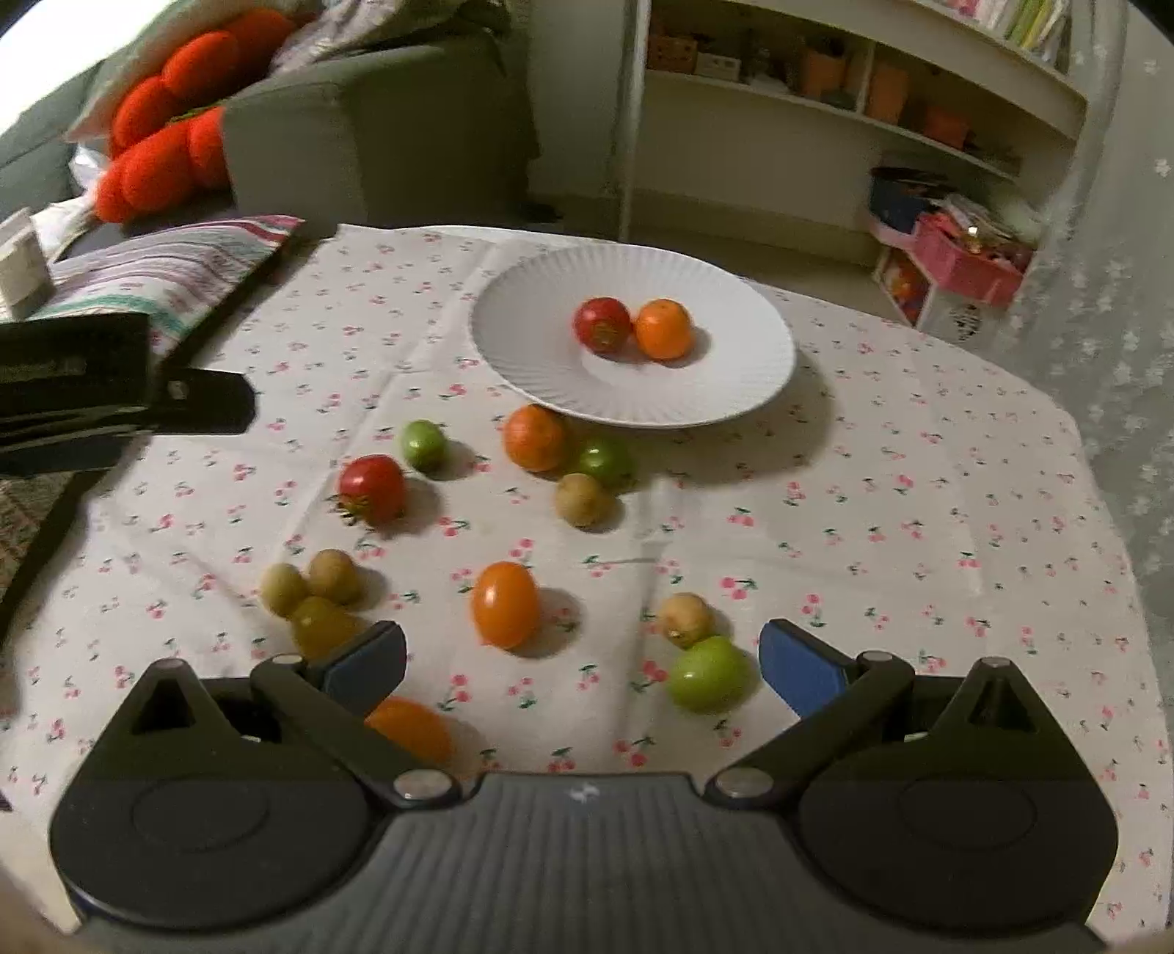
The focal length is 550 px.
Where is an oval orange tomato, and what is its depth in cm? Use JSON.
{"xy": [505, 604], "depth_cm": 22.4}
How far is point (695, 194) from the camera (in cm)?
122.0
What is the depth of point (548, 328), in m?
0.36
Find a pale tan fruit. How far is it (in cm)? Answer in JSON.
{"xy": [684, 618], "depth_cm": 23.5}
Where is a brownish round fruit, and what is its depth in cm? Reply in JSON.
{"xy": [582, 500], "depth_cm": 27.0}
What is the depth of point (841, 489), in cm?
30.8
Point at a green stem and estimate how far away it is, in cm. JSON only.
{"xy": [354, 510], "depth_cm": 26.1}
